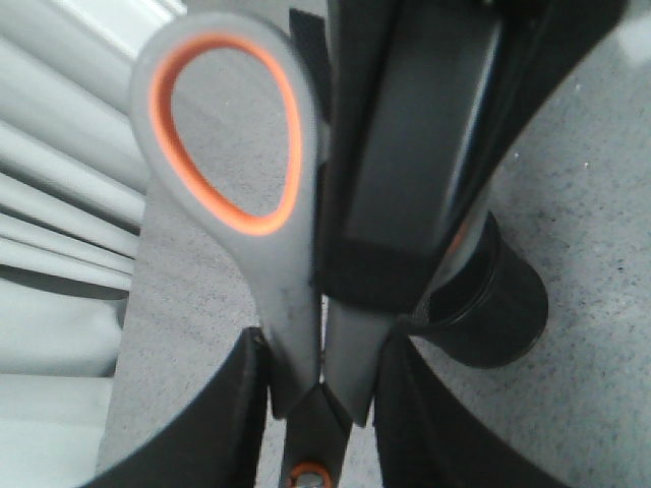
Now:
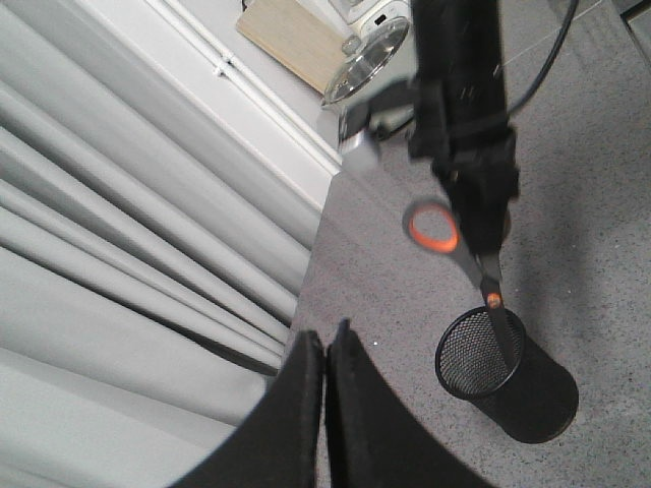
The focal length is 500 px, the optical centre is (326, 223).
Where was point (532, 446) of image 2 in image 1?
[489, 372]
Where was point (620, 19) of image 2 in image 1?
out of view
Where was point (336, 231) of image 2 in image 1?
[189, 104]
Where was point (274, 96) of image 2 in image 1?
out of view
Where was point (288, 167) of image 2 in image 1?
[111, 18]
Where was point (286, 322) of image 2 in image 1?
[131, 228]
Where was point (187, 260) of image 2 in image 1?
out of view
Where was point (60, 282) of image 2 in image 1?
out of view
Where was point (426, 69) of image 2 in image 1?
moved
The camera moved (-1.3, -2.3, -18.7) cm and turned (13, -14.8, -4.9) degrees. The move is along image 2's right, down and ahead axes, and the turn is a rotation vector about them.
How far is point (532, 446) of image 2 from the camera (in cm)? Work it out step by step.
Same point in image 1: (489, 372)
Lens distortion: small
With the camera's turn undone = (489, 372) rotated by (-13, 14.8, 4.9) degrees = (656, 564)
Parallax in x = 656 - 532 = 124 px
Pixels from centre = 656 - 326 = 330 px
Depth = (focal length × move right - pixels from centre × move ahead) / parallax = (500 × (-1.3) - 330 × (-18.7)) / 124 = (-650 - (-6171)) / 124 = 5521 / 124 = 44.5 cm
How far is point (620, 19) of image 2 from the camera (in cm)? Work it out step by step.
Same point in image 1: out of view, so can't triangulate
Depth ≈ 72.6 cm
